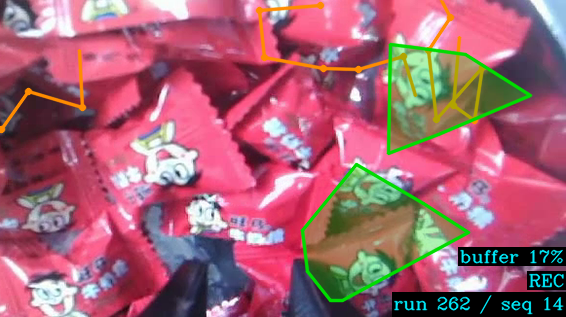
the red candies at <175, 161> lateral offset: 0.016 meters left
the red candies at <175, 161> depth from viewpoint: 0.105 meters
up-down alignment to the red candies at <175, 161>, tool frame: 0.036 meters up
